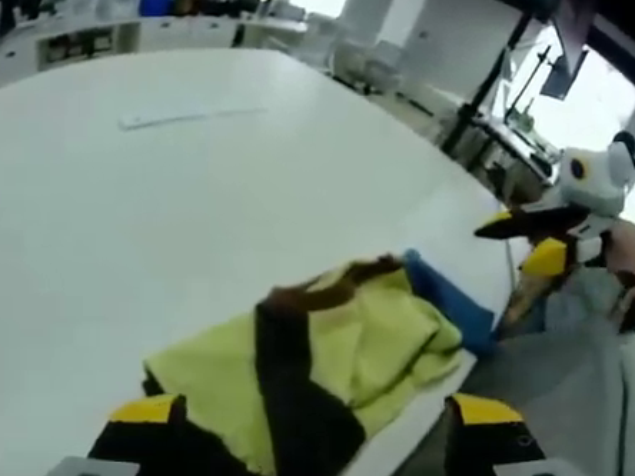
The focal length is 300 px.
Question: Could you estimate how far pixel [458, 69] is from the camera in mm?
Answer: 3752

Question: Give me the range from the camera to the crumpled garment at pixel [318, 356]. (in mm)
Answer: 229

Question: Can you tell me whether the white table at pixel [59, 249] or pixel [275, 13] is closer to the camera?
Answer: white table at pixel [59, 249]

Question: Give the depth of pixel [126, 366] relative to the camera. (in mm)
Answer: 183

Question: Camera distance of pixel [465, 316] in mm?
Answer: 340

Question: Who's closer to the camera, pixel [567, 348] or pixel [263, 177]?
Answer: pixel [567, 348]

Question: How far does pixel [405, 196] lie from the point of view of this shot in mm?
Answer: 505

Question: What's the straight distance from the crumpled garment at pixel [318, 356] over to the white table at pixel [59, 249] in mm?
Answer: 277

